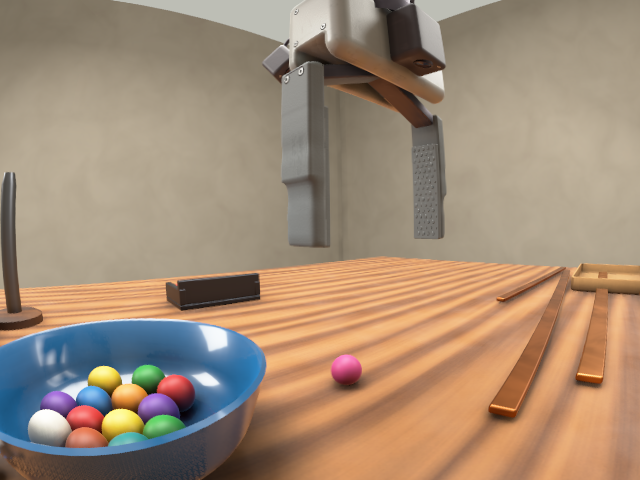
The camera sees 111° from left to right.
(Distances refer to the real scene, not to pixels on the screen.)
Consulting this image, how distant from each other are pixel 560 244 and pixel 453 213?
1.004m

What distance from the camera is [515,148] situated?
2.301 meters

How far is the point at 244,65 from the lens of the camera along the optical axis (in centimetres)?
294.4

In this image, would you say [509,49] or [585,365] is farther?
[509,49]

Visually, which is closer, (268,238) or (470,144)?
(470,144)

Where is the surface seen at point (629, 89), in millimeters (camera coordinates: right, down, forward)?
(2276, -1107, 1490)

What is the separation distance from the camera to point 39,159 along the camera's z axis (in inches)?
71.01

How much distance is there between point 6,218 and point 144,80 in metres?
2.676

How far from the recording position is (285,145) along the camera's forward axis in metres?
0.162

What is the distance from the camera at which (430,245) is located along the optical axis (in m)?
2.984

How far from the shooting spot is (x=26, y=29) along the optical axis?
1.531 metres

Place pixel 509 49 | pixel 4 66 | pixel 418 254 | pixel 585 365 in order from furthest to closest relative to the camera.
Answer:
pixel 418 254 → pixel 509 49 → pixel 4 66 → pixel 585 365

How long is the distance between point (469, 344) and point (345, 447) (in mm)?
184

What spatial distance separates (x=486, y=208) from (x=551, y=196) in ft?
1.915

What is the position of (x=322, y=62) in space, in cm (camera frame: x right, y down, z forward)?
(0.2, -10.9, 18.3)

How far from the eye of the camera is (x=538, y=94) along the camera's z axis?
2.084 metres

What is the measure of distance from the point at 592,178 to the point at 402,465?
266.6cm

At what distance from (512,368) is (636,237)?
8.220 feet

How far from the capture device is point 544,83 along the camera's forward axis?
2027 mm

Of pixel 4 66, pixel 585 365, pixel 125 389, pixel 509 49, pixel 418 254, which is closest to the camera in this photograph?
pixel 125 389

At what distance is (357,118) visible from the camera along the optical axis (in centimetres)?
360.7

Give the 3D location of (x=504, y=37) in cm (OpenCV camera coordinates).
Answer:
(161.9, -177.7, 221.3)
